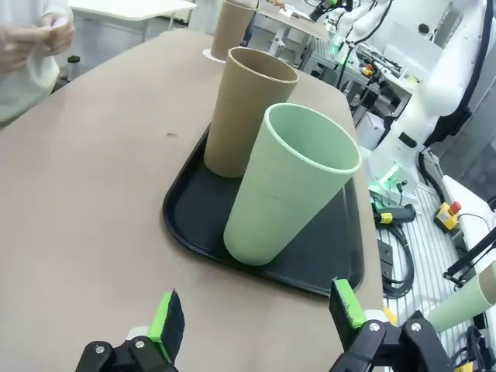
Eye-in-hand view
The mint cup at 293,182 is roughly 7.2 cm across.
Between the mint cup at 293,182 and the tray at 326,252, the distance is 18.8 cm.
